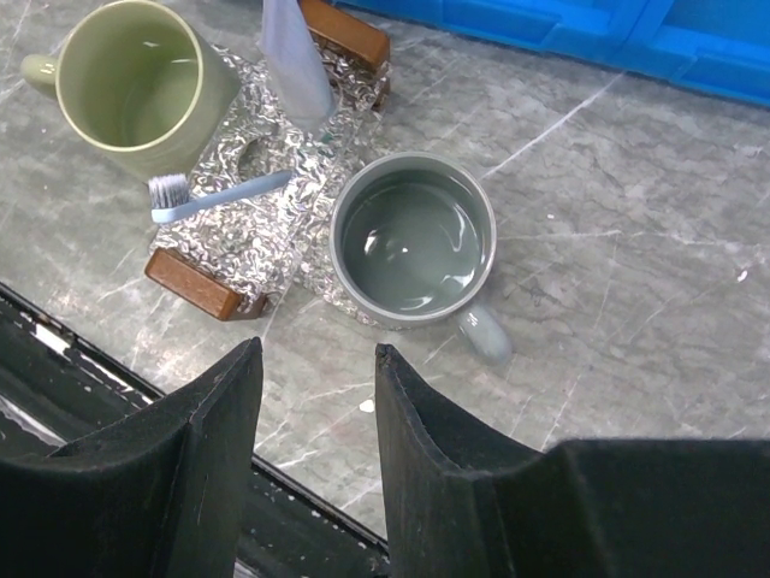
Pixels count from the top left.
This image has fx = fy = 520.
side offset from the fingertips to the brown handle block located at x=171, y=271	0.09 meters left
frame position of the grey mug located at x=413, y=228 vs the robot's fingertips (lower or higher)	Higher
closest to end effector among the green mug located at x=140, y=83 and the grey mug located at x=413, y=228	The grey mug
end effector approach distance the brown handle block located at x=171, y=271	0.12 meters
